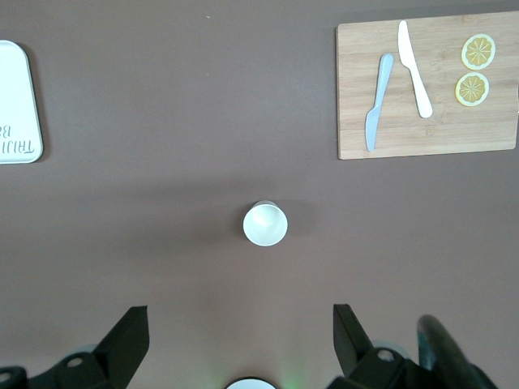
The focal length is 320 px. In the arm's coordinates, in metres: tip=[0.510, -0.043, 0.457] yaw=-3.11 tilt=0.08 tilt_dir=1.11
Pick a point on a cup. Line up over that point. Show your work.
Cup: at (265, 223)
Going straight down, the gripper lands at: (262, 182)
Gap right in the picture ≈ 0.007 m
Gap up in the picture ≈ -0.068 m
Picture right, in the arm's axes = (cos(yaw), sin(yaw)) = (cos(-3.11), sin(-3.11)) = (-1.000, -0.032)
Picture up, in the arm's axes = (-sin(yaw), cos(yaw)) = (0.032, -1.000)
Move = gap right × picture right + gap up × picture up = 0.007 × (-1.000, -0.032) + (-0.068) × (0.032, -1.000) = (-0.009, 0.068) m
Goal = tip + move = (0.510, -0.043) + (-0.009, 0.068) = (0.501, 0.025) m
Length of the move = √((-0.009)² + 0.068²) = 0.069 m
Lined up to begin with (within 0.02 m)? 0.069 ≥ 0.02, so no
